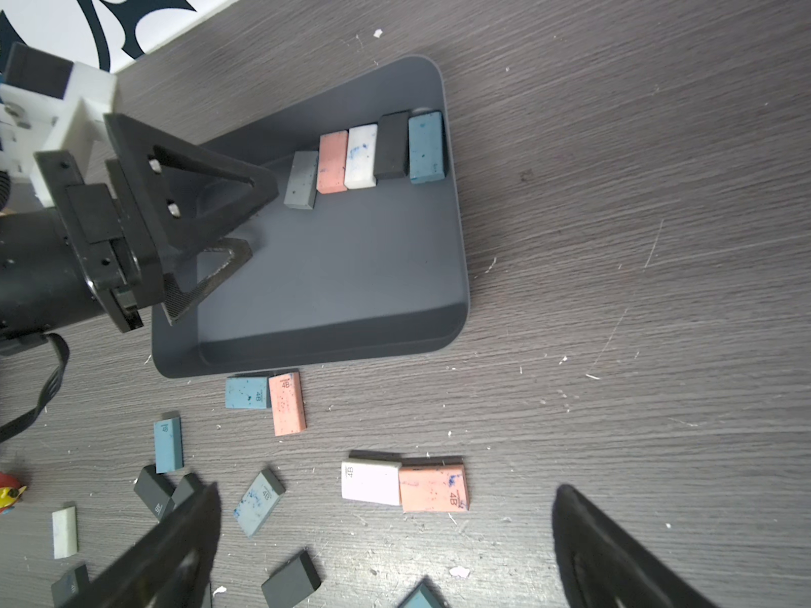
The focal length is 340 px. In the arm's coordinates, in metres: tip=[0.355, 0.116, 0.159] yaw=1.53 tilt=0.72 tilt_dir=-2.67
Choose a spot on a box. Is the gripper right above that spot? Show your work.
Box: pixel (332, 274)
Spot straight below the gripper: (483, 420)
Offset right in the image ≈ -0.118 m
Offset up in the image ≈ 0.101 m
Image right, in the arm's axes = (cos(yaw), sin(yaw)) = (cos(1.53), sin(1.53)) = (0.041, 0.999)
Image up, in the arm's axes = (-sin(yaw), cos(yaw)) = (-0.999, 0.041)
Move = offset right × image right + offset up × image up = -0.118 × (0.041, 0.999) + 0.101 × (-0.999, 0.041) = (-0.106, -0.114) m
Goal = tip + move = (0.355, 0.116) + (-0.106, -0.114) = (0.249, 0.002) m
Length of the move = √((-0.106)² + (-0.114)²) = 0.156 m
Lined up (within 0.02 m)? 0.156 ≥ 0.02, so no
